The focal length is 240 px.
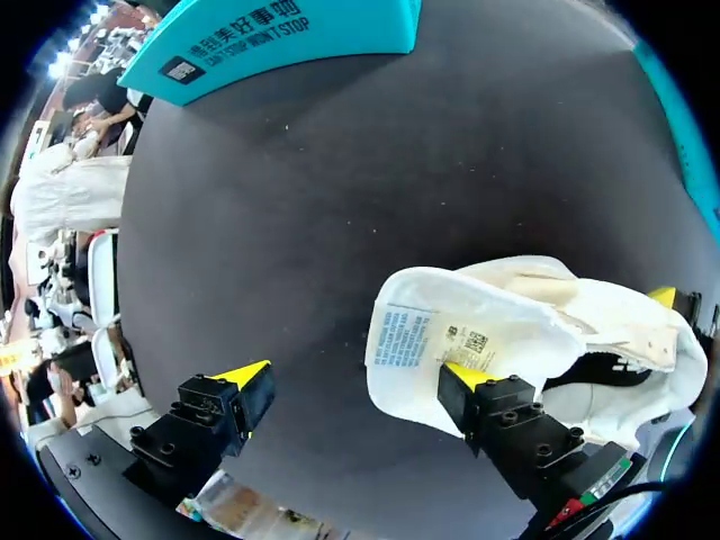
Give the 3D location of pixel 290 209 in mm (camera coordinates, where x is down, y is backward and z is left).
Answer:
(-54, -186, 55)

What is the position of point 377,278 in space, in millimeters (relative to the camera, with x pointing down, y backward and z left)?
(2, -171, -14)

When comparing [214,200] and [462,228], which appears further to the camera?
[214,200]

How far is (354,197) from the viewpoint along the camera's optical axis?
0.170m

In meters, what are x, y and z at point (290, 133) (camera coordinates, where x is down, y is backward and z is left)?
(-0.127, -0.179, 0.060)

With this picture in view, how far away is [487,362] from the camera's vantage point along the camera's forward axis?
0.106 meters

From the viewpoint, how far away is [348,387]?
0.188 metres

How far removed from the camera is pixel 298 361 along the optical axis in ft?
0.653

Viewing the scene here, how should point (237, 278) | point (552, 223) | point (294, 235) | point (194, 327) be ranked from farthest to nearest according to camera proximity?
point (194, 327)
point (237, 278)
point (294, 235)
point (552, 223)

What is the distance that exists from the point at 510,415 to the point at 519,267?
10.4cm

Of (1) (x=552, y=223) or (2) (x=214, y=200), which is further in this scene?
(2) (x=214, y=200)

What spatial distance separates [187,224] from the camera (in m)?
0.230

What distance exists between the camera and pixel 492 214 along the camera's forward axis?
14.3 cm

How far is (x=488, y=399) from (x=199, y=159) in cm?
33.7

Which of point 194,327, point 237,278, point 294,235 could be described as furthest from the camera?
point 194,327

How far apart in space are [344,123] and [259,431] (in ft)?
1.129

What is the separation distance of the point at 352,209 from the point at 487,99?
0.483ft

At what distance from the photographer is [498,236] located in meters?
0.143

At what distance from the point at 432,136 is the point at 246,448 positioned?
16.68 inches

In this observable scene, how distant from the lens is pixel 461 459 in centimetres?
16.5

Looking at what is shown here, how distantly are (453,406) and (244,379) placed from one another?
93 millimetres

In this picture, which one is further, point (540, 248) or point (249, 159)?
point (249, 159)

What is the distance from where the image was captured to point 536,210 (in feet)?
0.434
